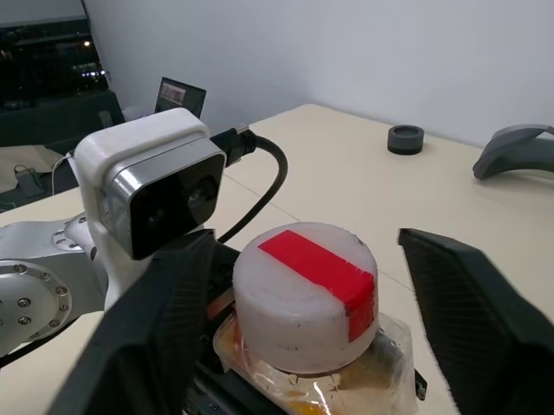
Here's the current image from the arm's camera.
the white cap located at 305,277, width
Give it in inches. 1.5 inches
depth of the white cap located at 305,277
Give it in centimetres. 9.1 centimetres
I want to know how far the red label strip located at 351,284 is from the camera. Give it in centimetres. 8.7 centimetres
